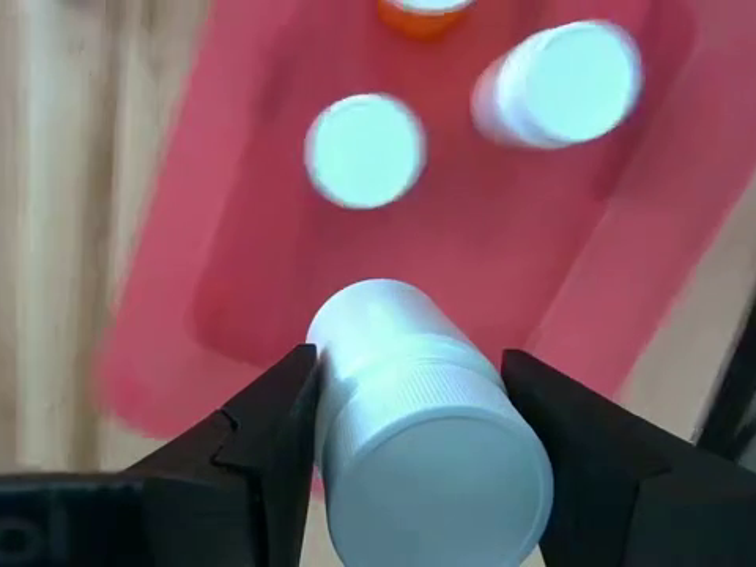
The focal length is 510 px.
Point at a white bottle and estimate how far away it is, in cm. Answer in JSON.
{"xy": [555, 93], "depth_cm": 15.8}
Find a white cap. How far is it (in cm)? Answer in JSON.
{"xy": [366, 133], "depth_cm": 16.2}
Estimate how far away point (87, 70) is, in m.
0.225
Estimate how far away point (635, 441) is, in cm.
6.7
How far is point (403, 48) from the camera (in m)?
0.221
